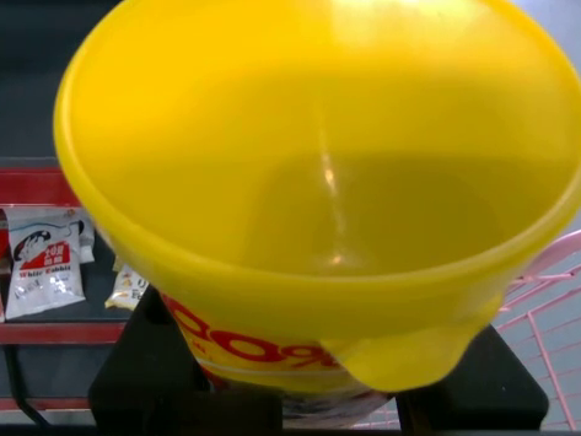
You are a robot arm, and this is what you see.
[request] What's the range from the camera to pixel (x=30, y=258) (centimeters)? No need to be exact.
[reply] 69 cm, roughly.
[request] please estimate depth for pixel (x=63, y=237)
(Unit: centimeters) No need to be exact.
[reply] Pixel (x=63, y=237) sits about 71 cm away.
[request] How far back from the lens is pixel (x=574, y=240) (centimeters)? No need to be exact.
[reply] Somewhere near 47 cm.
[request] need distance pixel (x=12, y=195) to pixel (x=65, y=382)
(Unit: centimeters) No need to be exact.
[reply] Around 83 cm.
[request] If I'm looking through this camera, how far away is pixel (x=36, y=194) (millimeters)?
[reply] About 344 mm from the camera.
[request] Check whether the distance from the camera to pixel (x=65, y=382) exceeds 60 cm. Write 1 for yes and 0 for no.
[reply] 1
